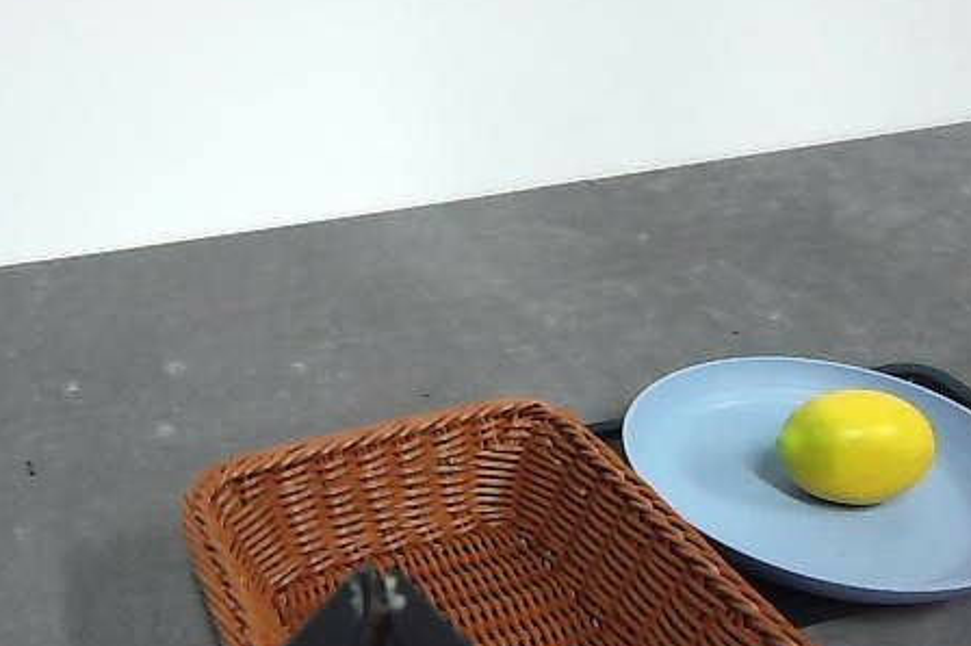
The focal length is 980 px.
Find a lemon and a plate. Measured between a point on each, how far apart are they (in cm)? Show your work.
Lemon: at (855, 445), depth ≈ 48.1 cm
Plate: at (707, 449), depth ≈ 55.2 cm
Gap in the image plane ≈ 4.8 cm
Depth gap = 55.2 - 48.1 = 7.1 cm
Total distance = √(gap in the image plane² + depth gap²) = √(4.8² + 7.1²) = 8.6 cm
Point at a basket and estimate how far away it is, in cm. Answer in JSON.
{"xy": [501, 532], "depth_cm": 49.1}
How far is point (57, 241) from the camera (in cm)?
78.4
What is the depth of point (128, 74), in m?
0.740
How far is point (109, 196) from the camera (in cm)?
78.0
